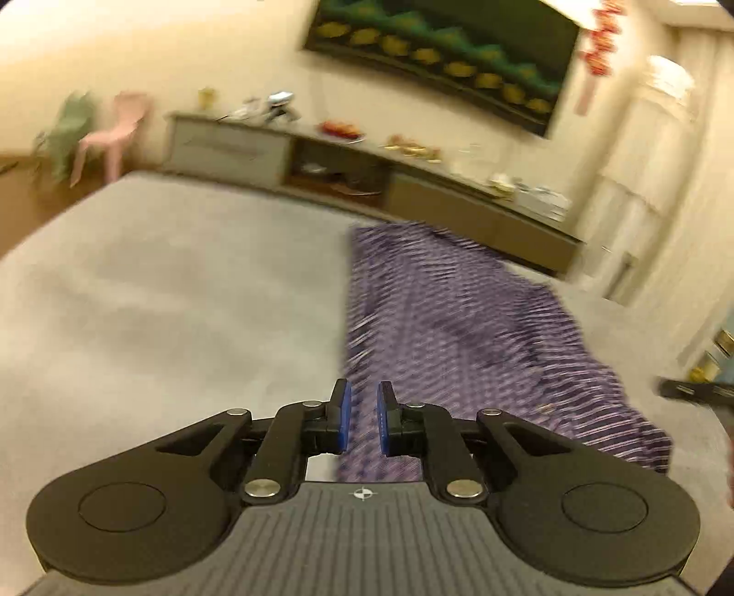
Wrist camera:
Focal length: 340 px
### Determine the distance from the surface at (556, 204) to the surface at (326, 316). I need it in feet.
6.4 feet

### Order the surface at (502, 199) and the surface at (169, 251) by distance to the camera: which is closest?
the surface at (169, 251)

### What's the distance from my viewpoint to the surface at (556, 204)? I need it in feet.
5.8 feet

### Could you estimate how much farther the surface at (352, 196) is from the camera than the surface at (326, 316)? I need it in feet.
4.3 feet

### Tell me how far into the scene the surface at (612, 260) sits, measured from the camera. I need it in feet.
5.3 feet

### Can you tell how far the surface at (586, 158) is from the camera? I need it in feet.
5.5 feet

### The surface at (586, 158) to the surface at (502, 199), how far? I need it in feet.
2.5 feet

